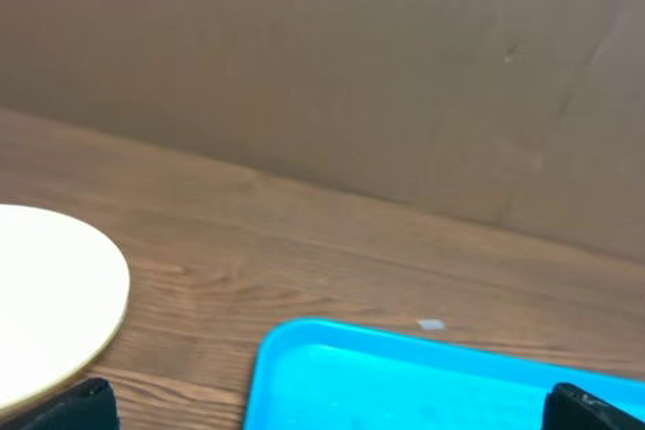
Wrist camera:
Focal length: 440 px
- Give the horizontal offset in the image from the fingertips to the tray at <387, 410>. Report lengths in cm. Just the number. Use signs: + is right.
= 4.1
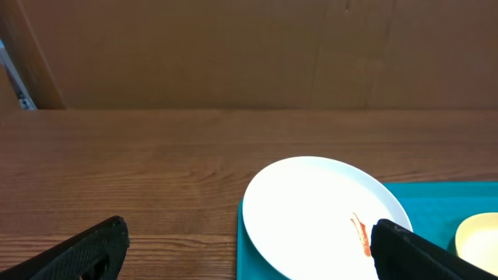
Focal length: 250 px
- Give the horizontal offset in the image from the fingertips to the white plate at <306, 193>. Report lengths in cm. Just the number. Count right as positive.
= 7.6
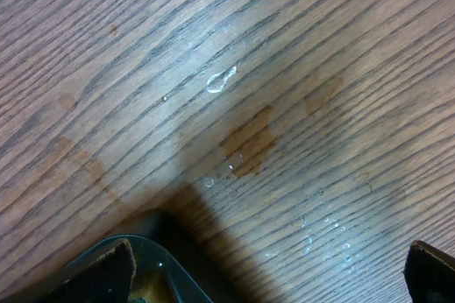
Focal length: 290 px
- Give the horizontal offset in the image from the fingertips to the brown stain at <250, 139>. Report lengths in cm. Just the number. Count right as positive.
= -1.1
